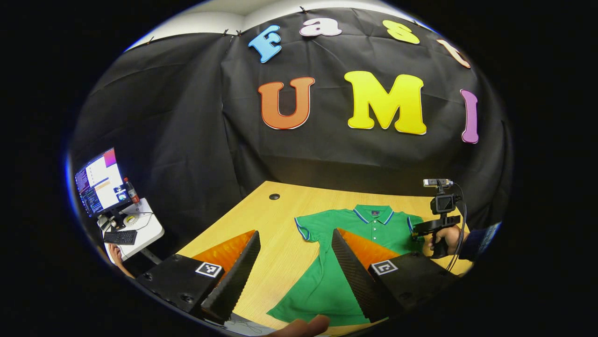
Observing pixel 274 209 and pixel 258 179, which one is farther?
pixel 258 179

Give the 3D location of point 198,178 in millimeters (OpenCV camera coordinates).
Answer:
(-562, 39, 709)

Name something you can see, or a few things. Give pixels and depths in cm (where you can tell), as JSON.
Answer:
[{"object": "green shirt", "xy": [327, 270], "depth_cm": 30.2}, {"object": "bench", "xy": [261, 220], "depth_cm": 52.5}, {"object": "monitor", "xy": [100, 180]}]

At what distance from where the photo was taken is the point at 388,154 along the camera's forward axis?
1.784 ft

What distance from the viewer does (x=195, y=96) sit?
57.7cm

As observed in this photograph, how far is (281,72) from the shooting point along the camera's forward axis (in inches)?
23.21

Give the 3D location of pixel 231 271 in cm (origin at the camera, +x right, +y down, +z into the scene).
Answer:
(-4.4, 7.3, 6.9)

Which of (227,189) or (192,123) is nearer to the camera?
(192,123)

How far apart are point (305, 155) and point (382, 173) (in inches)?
14.45

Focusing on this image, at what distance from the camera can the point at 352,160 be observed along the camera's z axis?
61.7 centimetres

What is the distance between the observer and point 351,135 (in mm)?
584

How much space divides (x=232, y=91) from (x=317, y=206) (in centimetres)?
84.4

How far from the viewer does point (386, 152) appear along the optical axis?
54.6 centimetres

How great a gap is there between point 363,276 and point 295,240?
0.401 meters

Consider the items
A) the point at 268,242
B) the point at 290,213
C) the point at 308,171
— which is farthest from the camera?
the point at 308,171

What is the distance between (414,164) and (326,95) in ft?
1.696

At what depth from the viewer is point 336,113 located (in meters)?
0.575

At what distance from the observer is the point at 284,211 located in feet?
1.879
